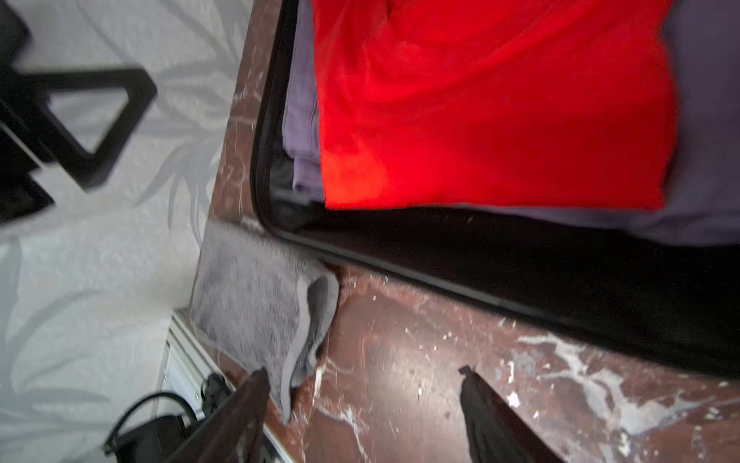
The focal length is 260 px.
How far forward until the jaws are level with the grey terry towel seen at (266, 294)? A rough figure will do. approximately 23 cm
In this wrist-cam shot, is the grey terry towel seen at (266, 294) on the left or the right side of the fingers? left
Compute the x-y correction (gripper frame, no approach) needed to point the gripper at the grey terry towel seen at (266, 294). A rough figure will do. 13 cm to the left; 15 cm down
